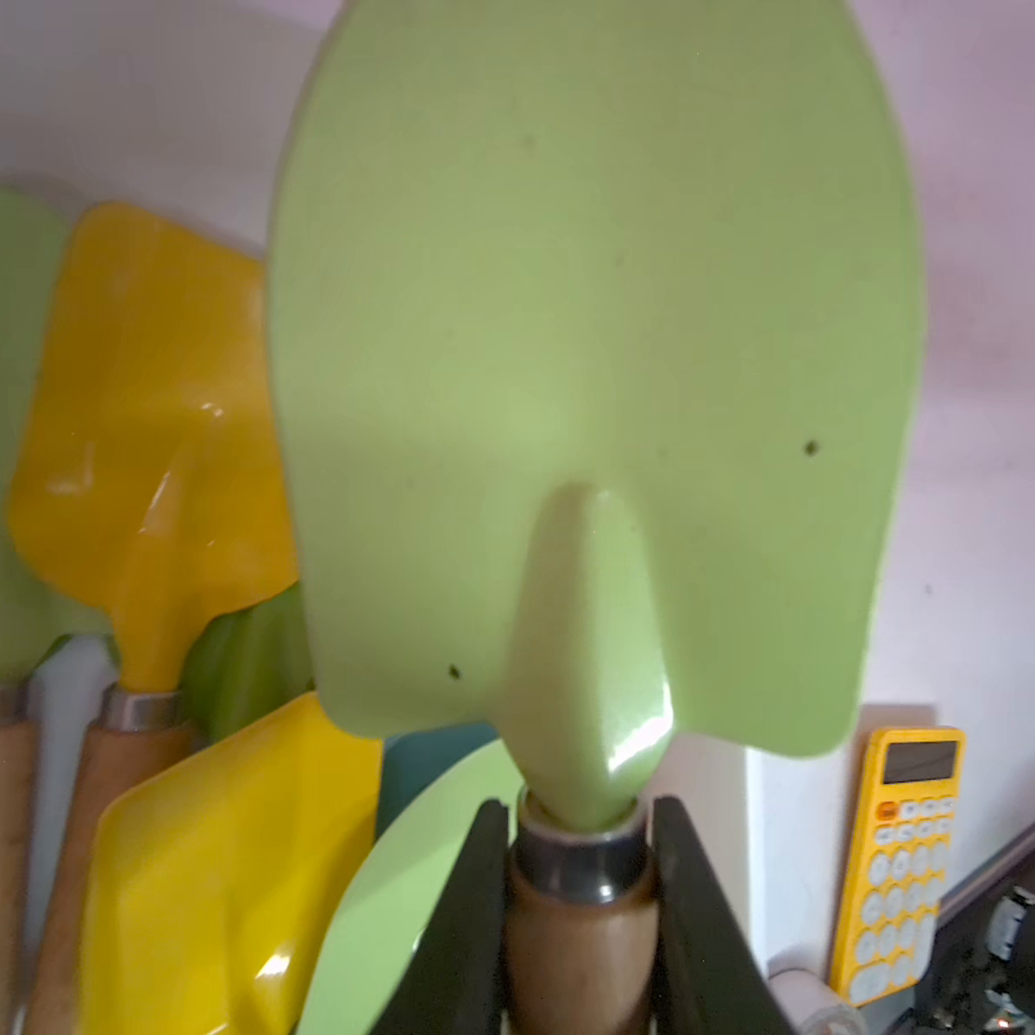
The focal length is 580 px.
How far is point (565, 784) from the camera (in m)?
0.068
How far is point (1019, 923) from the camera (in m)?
0.371
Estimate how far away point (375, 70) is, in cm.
5.0
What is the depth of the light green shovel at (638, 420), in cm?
5.8
